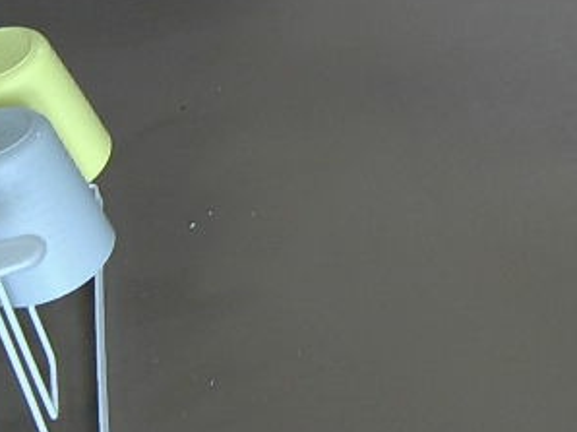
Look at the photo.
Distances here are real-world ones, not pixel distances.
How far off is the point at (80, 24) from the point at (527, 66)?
38.6 centimetres.

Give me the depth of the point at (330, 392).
53.0 centimetres.

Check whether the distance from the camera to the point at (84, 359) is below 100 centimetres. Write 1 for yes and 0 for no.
1

